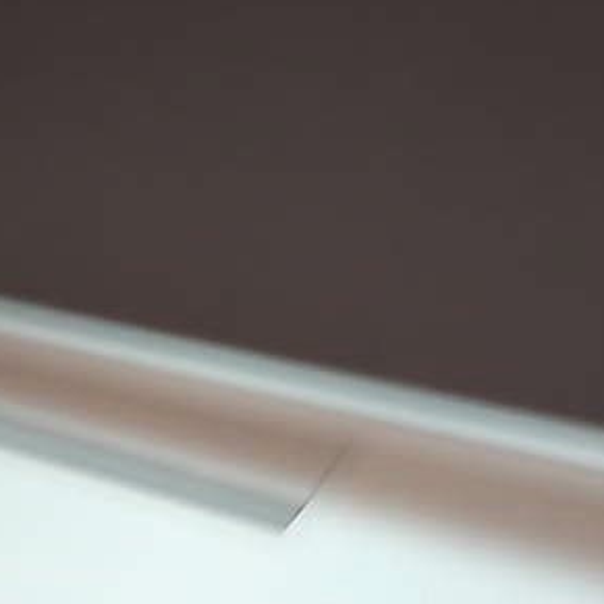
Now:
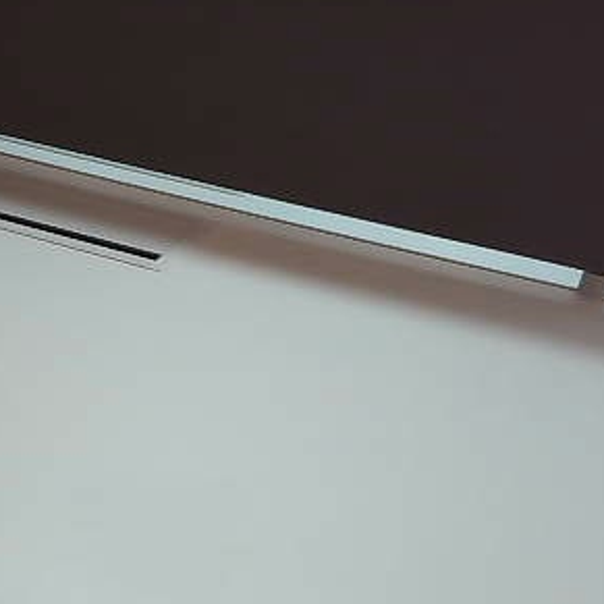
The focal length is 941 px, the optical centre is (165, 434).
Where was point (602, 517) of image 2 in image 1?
out of view
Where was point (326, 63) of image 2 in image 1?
[500, 241]
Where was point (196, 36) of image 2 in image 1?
[319, 217]
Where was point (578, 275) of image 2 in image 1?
out of view
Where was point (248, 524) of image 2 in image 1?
out of view
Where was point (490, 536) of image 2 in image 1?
out of view
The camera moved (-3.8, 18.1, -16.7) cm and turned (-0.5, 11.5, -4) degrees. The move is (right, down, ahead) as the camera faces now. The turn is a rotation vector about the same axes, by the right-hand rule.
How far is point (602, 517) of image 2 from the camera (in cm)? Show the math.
Same point in image 1: out of view, so can't triangulate
Estimated depth ≈ 51.1 cm
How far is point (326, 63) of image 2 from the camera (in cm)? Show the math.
Same point in image 1: (500, 241)
Lens distortion: small
Without the rotation = (500, 241) rotated by (0.5, -11.5, 4) degrees = (311, 259)
Shift in y = 259 - 63 = 196 px
Pixels from centre = 259 - 434 = -175 px
Depth = (focal length · move down - pixels from centre · move ahead) / shift = (941 · 18.1 - (-175) · (-16.7)) / 196 = (17032.1 - 2922.5) / 196 = 14109.6 / 196 = 72.0 cm
